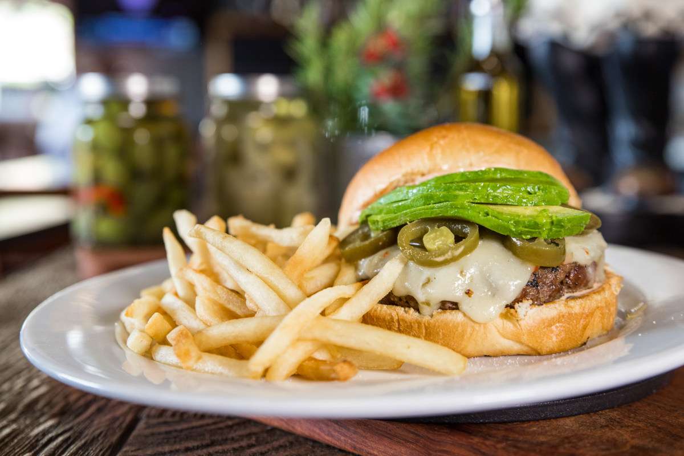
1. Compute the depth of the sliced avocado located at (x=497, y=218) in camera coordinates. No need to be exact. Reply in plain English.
Its depth is about 36 cm.
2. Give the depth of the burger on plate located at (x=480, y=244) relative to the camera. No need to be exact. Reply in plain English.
Somewhere near 37 cm.
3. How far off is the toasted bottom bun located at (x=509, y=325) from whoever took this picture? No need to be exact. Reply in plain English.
Roughly 37 cm.
